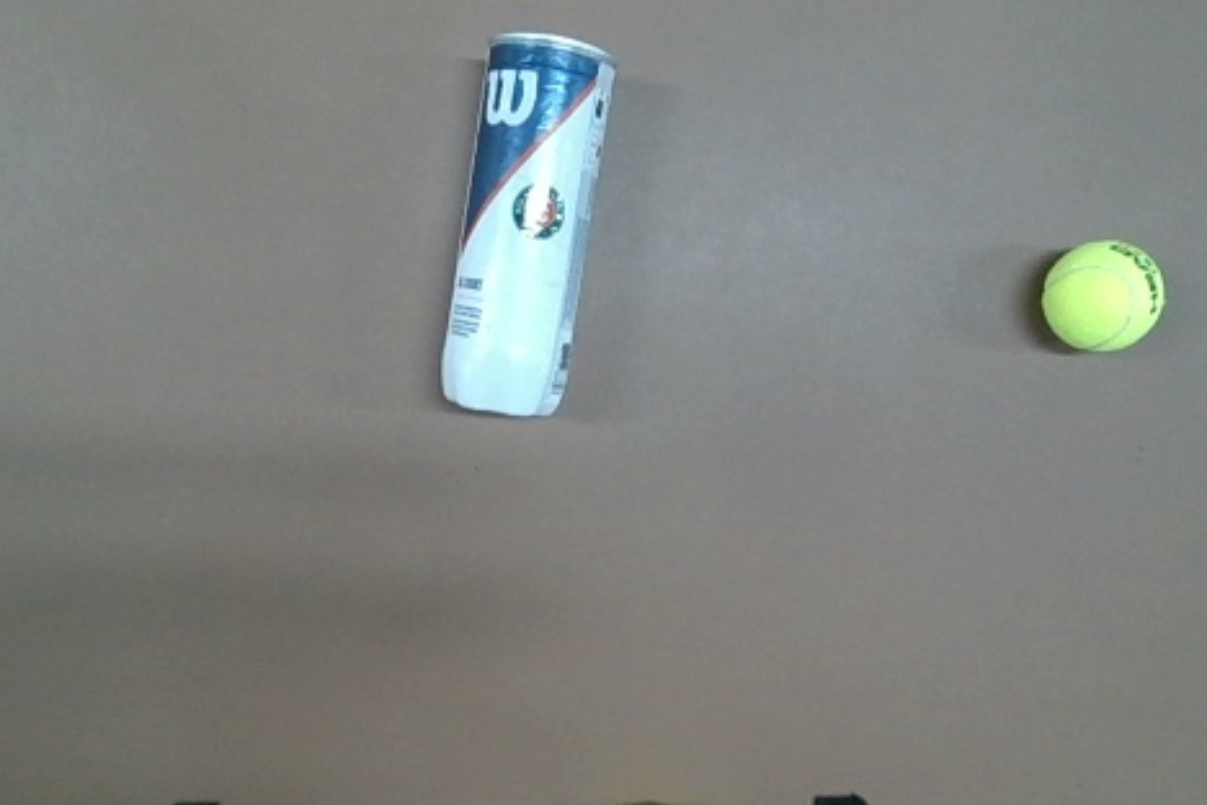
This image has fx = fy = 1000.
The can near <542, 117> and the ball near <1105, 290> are 34.0 centimeters apart.
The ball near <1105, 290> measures 6.8 centimeters across.
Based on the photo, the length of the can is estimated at 20.8 centimeters.
